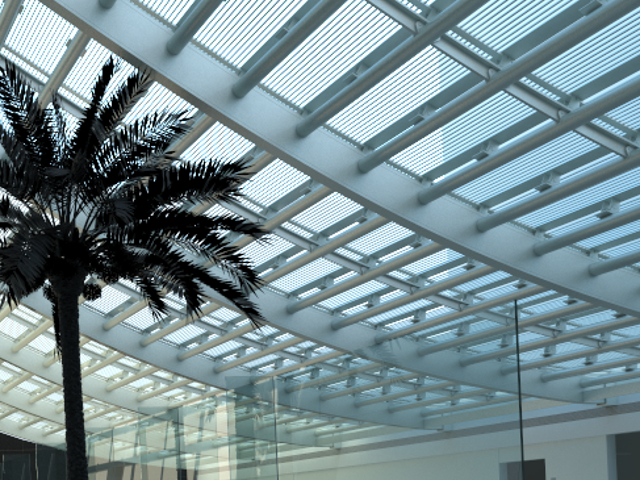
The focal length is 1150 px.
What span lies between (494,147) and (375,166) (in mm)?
1540

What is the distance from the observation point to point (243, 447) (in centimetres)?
1109

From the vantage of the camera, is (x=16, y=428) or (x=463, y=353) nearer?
(x=463, y=353)

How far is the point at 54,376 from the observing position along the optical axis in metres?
31.6

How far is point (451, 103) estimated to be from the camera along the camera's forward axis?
13872 millimetres

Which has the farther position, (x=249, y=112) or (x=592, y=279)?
(x=592, y=279)

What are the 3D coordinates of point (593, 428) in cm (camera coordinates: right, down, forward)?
(585, 399, 2503)

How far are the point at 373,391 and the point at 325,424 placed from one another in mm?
922

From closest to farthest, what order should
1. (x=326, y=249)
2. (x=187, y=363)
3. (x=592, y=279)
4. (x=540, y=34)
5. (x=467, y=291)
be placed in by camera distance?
(x=540, y=34) < (x=592, y=279) < (x=326, y=249) < (x=467, y=291) < (x=187, y=363)

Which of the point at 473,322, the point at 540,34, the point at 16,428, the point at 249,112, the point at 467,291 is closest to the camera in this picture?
the point at 473,322

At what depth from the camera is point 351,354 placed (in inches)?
393

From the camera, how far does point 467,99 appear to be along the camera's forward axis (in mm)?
13596

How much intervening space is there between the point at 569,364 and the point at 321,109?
1124 centimetres

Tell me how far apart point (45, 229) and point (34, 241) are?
0.40 metres

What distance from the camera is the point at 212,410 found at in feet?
42.1

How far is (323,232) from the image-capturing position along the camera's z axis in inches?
741

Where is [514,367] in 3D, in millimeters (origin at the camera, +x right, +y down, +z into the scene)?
(1312, 857, 7941)

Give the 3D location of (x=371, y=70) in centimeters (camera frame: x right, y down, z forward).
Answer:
(54, -182, 1377)

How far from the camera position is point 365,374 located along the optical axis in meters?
9.74

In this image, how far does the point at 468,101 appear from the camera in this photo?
535 inches

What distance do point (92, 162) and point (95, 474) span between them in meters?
4.47

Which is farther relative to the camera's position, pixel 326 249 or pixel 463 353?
pixel 326 249

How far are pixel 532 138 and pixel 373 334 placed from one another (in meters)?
8.99
